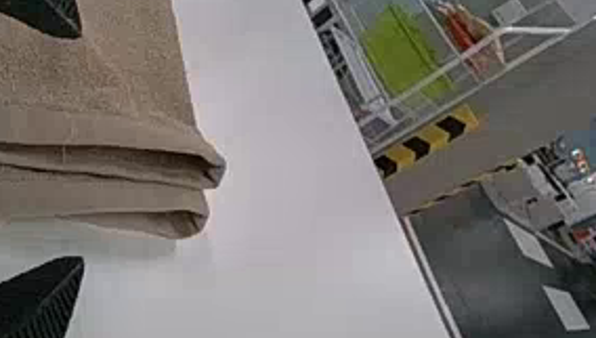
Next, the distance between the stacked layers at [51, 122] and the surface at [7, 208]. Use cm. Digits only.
4.1
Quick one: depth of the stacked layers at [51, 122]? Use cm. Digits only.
19.3
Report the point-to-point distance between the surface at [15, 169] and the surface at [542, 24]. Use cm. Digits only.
229.5
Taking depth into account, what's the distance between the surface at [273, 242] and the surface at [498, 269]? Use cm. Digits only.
472.7
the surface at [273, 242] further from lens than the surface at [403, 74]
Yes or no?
No.
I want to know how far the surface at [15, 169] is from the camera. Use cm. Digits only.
18.9
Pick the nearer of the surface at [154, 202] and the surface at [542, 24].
surface at [154, 202]
